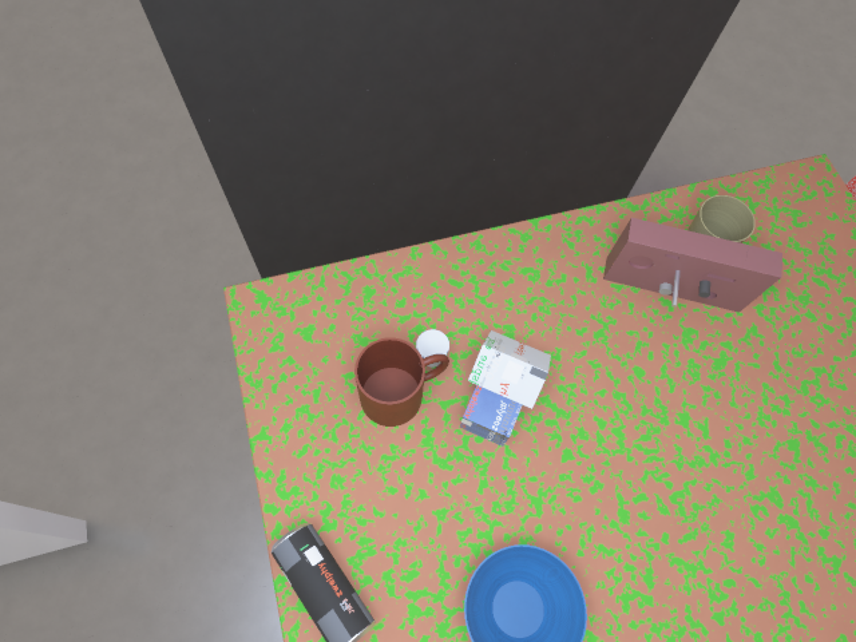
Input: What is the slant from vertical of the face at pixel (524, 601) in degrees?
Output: 90
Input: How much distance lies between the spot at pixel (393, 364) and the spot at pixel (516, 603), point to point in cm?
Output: 31.7
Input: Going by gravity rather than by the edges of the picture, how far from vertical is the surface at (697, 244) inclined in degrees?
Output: 90
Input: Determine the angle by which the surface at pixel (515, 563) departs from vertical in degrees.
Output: 39
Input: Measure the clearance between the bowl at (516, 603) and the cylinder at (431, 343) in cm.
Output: 24.0
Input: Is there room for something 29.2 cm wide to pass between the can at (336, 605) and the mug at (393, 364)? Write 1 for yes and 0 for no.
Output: 0
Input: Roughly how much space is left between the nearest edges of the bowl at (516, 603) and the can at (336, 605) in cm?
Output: 9.8
